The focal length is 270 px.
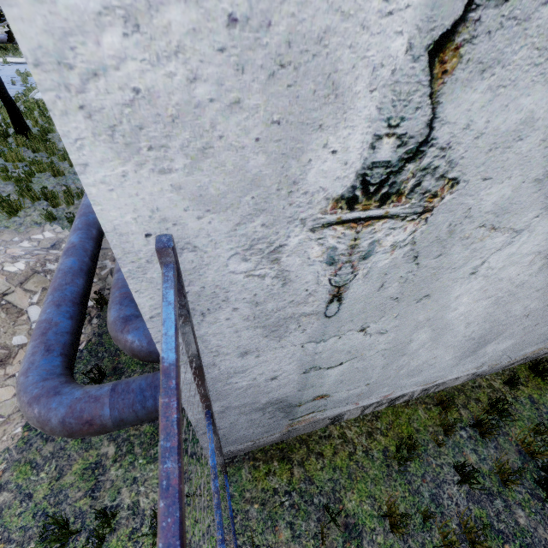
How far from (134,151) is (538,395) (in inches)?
278

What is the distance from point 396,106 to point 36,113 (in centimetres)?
1983

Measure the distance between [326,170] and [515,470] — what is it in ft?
17.0

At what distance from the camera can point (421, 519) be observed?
11.8 feet

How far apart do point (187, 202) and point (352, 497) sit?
4.47 meters

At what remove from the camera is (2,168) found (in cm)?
941

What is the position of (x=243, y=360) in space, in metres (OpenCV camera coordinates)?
(-0.24, 0.67, 2.12)

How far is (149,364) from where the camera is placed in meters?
4.91

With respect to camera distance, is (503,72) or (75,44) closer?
(75,44)

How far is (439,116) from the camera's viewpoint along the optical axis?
1.16m

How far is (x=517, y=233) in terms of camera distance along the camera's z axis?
6.52 feet

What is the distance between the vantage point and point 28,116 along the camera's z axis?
13.0m

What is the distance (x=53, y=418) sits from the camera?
3.10m

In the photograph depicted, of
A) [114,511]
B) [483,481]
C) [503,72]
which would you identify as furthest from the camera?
[483,481]

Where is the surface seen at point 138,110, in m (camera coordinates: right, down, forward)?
(-0.42, -0.51, 0.85)

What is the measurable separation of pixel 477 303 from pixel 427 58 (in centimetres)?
244

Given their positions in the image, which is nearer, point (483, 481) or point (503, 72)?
point (503, 72)

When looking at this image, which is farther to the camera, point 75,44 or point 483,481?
point 483,481

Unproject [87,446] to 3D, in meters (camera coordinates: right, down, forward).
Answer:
(-2.70, 2.50, 3.97)

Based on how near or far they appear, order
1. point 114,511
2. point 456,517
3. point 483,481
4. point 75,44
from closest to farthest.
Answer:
point 75,44 → point 114,511 → point 456,517 → point 483,481

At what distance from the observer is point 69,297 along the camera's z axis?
4.32 metres

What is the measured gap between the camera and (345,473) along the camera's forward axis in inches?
154

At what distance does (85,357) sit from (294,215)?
17.5ft
